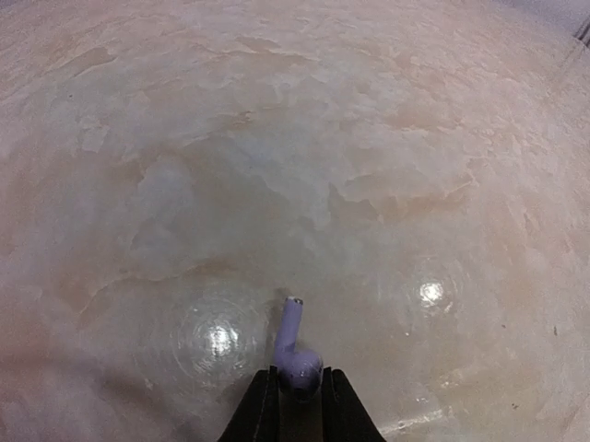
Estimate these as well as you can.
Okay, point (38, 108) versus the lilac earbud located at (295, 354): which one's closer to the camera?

lilac earbud located at (295, 354)

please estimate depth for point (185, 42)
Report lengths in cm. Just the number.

17.8

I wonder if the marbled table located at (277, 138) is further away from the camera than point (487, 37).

no

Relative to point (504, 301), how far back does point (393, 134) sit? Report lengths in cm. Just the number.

3.6

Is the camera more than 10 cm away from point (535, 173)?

yes

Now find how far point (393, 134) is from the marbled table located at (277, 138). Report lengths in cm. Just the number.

5.9

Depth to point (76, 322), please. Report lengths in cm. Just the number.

9.7

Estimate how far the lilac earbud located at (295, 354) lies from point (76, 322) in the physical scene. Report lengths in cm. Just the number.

8.1

